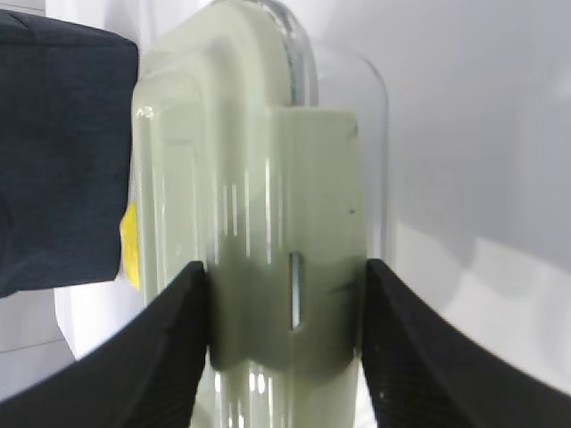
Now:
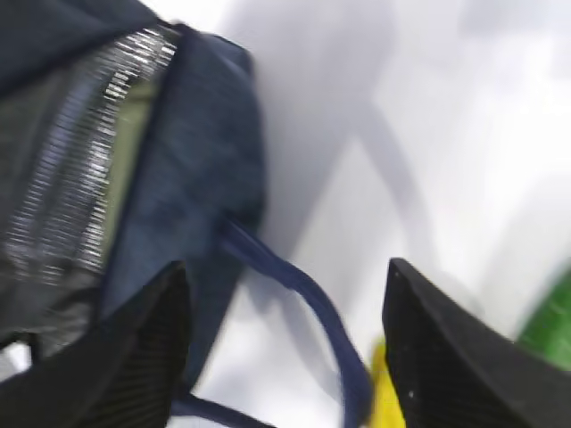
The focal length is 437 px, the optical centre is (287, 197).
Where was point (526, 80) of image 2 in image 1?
out of view
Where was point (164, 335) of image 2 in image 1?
on the gripper
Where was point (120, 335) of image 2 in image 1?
on the gripper
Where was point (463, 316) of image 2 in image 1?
on the gripper
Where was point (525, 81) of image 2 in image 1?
out of view
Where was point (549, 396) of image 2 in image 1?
on the gripper
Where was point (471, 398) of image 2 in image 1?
on the gripper
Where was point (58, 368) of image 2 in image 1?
on the gripper
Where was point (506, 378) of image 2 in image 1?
on the gripper
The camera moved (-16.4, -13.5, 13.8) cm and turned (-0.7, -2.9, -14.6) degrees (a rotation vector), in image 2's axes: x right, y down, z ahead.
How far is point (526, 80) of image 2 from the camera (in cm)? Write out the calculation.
In image 1: out of view, so can't triangulate
Estimated depth ≈ 22.2 cm
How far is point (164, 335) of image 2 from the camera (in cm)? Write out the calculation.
In image 1: it moves with the camera, so can't triangulate
Estimated depth ≈ 9.9 cm
